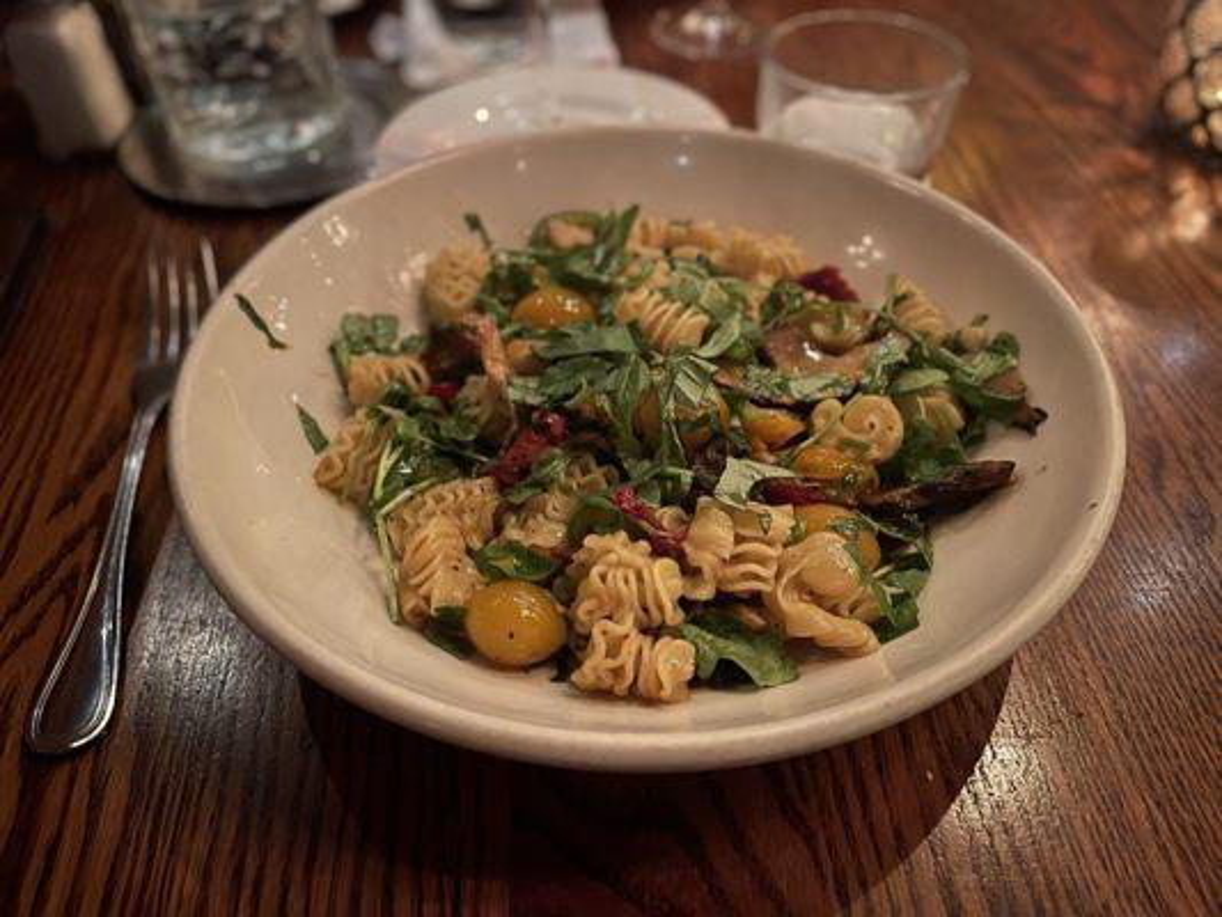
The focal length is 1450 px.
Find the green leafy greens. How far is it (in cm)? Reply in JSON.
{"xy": [737, 649], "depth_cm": 37.9}
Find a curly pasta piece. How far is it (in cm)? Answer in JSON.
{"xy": [636, 663], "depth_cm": 37.3}
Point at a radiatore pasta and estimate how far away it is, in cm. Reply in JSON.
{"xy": [663, 455], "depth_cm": 41.7}
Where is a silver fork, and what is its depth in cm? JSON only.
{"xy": [104, 597], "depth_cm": 42.9}
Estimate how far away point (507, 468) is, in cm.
43.0
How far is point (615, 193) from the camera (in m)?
0.540
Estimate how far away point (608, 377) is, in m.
0.431
